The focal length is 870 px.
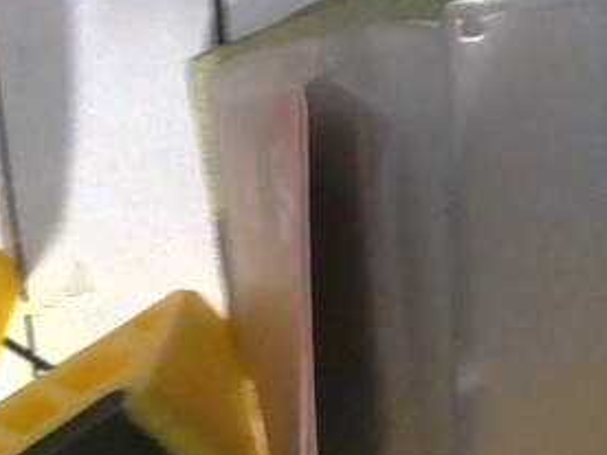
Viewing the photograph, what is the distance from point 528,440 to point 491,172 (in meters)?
0.032

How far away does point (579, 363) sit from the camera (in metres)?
0.097

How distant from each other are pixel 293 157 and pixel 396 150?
0.015 m

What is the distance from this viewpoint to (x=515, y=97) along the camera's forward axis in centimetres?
9.8

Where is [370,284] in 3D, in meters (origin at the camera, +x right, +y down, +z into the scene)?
(0.009, 0.008, 0.117)

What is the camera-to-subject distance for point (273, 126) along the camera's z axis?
0.417 ft

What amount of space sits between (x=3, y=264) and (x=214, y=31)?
4.60 inches

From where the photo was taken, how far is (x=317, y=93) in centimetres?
12.1

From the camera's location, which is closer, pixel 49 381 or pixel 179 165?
pixel 49 381

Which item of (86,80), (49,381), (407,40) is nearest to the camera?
(407,40)

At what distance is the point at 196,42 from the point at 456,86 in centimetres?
5.8

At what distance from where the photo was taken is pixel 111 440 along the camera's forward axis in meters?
0.113

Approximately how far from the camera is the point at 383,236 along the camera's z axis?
11.5 centimetres

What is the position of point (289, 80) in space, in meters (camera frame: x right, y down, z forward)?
(-0.002, -0.021, 0.126)

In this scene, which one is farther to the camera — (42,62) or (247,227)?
(42,62)

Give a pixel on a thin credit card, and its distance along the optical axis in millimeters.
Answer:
[289, 278], 124 millimeters

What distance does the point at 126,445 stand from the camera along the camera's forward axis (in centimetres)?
11.4

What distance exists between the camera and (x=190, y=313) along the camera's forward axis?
0.144 metres
